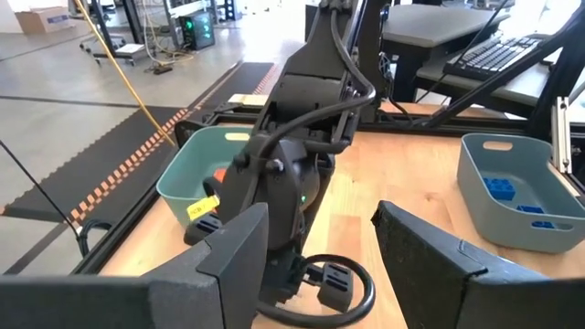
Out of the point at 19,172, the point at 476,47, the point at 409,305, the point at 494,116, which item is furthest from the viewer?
the point at 19,172

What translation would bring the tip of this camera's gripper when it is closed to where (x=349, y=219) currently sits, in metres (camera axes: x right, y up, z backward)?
(0.076, -0.064, -0.358)

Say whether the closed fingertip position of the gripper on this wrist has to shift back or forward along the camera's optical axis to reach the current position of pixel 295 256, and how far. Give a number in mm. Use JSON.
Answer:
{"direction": "forward", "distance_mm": 144}

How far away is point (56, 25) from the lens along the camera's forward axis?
5.014m

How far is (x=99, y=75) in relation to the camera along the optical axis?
3763 millimetres

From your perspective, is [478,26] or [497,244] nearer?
[497,244]

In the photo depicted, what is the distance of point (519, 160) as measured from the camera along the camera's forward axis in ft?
1.700

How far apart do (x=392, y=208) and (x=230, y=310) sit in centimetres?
5.7

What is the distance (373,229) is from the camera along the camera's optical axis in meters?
0.450

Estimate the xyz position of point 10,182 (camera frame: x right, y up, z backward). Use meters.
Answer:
(-1.910, -0.100, -1.967)

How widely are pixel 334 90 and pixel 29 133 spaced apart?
3249mm

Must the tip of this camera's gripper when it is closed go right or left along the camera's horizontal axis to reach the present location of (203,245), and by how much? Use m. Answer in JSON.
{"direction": "left", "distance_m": 0.032}

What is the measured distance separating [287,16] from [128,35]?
9.253 feet

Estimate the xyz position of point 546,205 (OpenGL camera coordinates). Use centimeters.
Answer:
(39.9, -6.0, -46.4)

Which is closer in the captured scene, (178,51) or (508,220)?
(508,220)

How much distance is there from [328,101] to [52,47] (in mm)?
6386

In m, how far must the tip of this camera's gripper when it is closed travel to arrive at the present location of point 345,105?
0.148

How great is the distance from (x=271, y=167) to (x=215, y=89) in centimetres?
332.2

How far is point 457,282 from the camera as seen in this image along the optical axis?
6.0cm

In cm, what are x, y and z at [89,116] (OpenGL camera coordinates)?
(-196.0, 48.5, -279.2)

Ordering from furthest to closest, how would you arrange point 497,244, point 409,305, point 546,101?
point 546,101
point 497,244
point 409,305

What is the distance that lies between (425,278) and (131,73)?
4.504 meters

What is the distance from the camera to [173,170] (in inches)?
18.34

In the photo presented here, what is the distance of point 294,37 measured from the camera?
16.794ft

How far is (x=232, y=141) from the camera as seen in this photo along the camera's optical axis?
0.569 m

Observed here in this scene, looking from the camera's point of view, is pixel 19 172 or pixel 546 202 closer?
pixel 546 202

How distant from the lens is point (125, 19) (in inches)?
188.97
